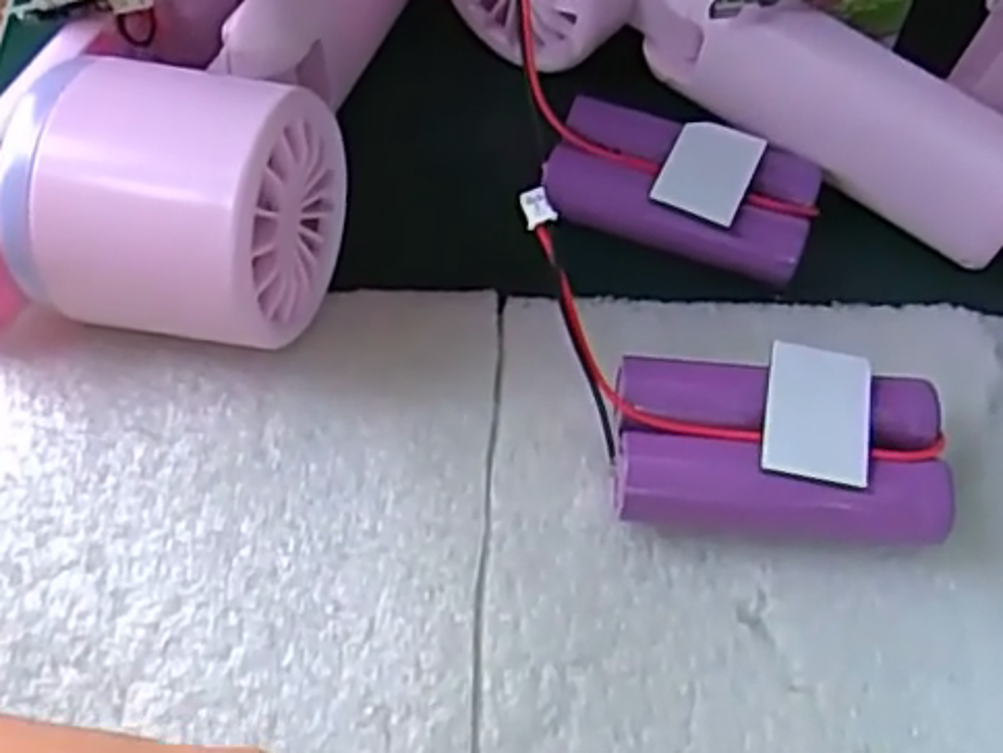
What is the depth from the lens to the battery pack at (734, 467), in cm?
24.2
